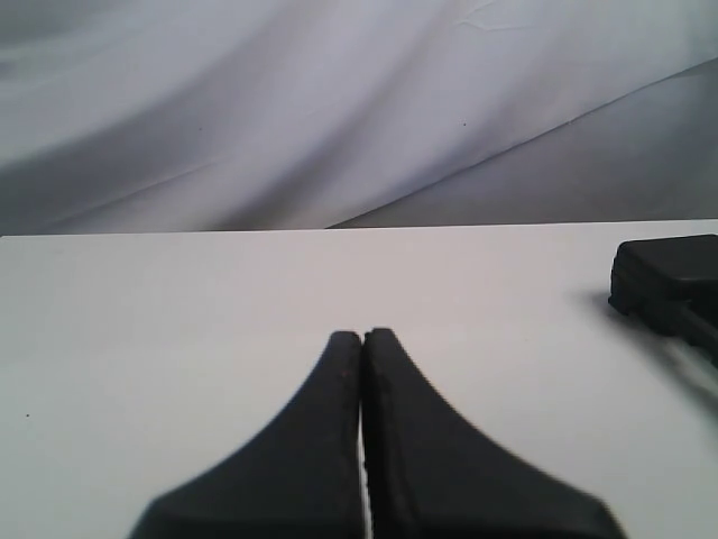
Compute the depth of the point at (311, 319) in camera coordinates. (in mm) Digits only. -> 519
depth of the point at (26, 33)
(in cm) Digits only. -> 82.7
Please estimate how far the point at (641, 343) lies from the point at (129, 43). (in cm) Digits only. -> 78.1
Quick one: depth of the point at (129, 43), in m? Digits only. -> 0.830
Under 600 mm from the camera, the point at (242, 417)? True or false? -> true
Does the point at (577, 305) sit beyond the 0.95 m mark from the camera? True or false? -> false
